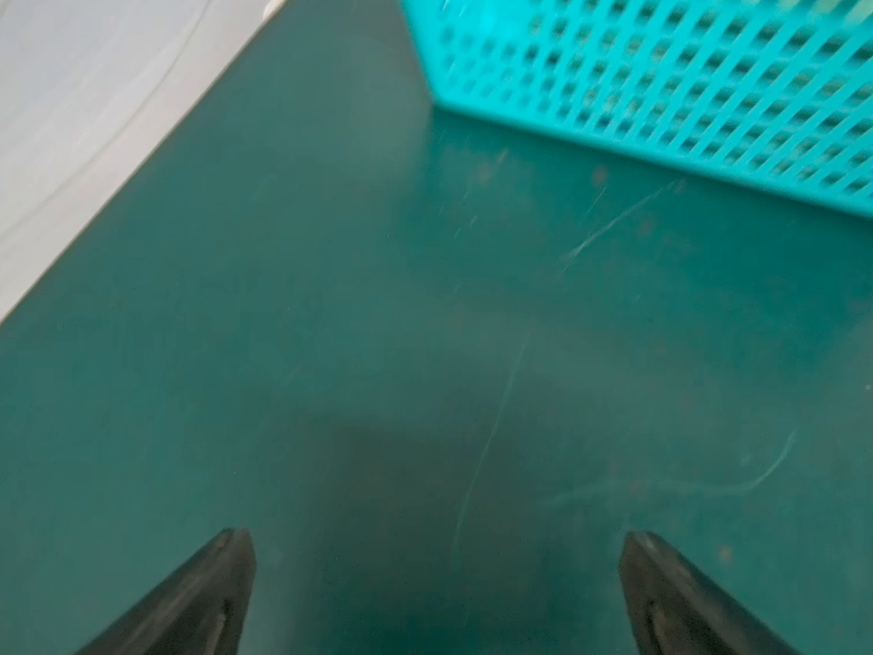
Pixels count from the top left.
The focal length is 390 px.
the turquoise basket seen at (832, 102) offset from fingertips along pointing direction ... 0.102 metres
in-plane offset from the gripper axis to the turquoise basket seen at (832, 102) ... Right: 0.144 metres; up: 0.096 metres
